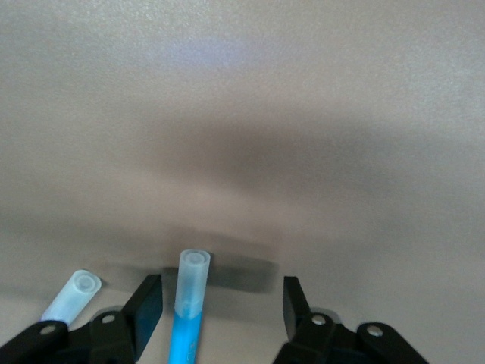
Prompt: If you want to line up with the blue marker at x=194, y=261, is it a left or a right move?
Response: left

